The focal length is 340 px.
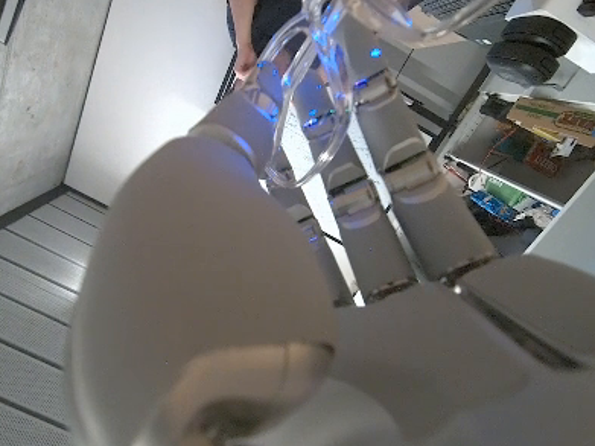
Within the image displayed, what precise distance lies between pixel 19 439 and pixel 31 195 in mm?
1488

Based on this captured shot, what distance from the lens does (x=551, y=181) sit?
6.498ft

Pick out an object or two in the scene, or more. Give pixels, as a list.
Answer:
- clear glasses (321, 43)

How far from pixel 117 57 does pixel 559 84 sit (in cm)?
233.8

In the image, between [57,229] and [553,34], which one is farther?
[57,229]

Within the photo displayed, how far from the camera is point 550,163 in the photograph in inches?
78.61

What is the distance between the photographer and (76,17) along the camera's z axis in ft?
5.499

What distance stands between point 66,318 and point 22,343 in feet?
0.719

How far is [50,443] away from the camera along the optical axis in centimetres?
105.9

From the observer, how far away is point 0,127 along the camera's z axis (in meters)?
1.445

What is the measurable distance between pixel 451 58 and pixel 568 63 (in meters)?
0.598

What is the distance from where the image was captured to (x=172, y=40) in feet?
6.646

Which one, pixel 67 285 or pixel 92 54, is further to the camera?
pixel 92 54

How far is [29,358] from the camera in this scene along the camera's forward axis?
1223 mm

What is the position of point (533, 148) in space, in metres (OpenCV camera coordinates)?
(1.243, -0.372, 2.064)

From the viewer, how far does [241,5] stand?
3.539 feet

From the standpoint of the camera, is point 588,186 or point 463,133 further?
point 463,133

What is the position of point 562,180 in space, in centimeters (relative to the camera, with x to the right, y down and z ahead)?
(127.5, -19.4, 190.8)
